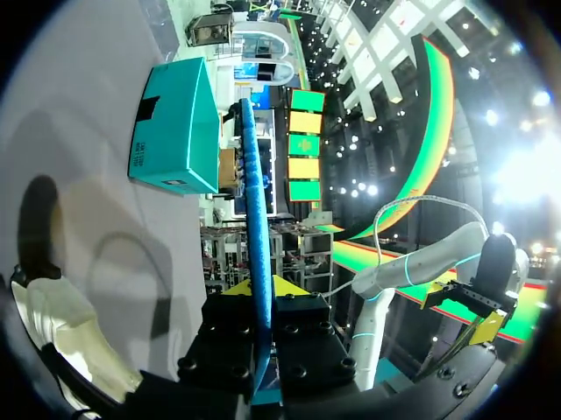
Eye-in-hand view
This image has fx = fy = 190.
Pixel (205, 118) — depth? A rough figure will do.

62 centimetres.

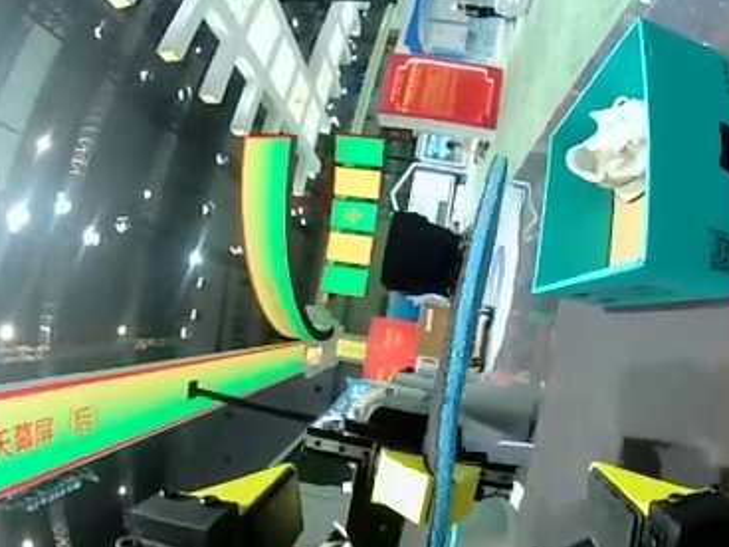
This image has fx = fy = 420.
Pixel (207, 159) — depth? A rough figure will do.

717 centimetres.

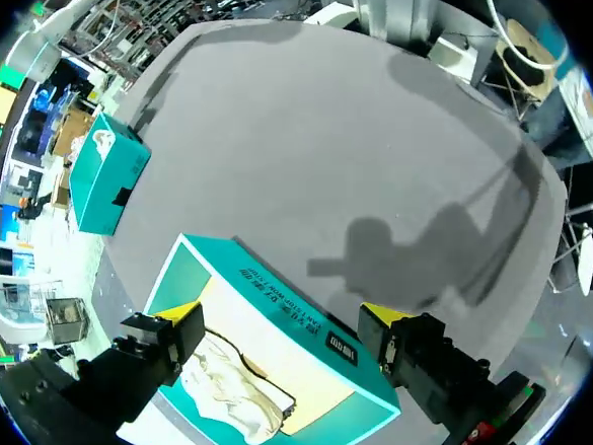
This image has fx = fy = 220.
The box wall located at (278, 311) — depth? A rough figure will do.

25 centimetres.

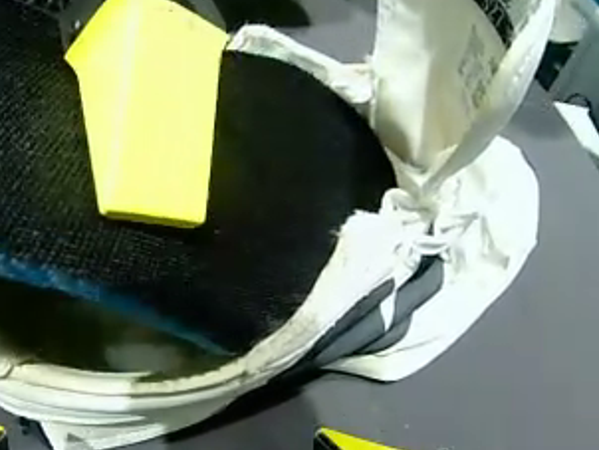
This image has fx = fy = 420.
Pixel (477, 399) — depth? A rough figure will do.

20 centimetres.

